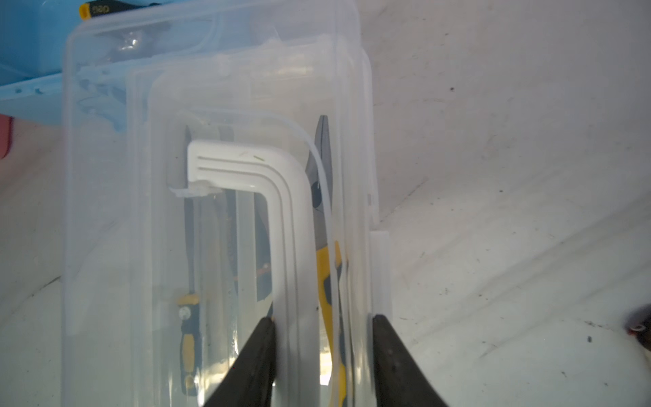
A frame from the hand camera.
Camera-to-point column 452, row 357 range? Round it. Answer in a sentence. It's about 0.20 m away.
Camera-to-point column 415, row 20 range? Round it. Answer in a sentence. It's about 0.21 m away.
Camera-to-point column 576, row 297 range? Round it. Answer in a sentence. It's about 0.19 m away.
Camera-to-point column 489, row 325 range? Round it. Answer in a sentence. It's about 0.19 m away.
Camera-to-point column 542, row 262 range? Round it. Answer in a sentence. It's about 0.19 m away.
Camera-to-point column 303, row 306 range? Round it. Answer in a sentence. It's about 0.09 m away.
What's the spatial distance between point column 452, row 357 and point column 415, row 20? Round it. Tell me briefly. Straight line: 0.28 m.
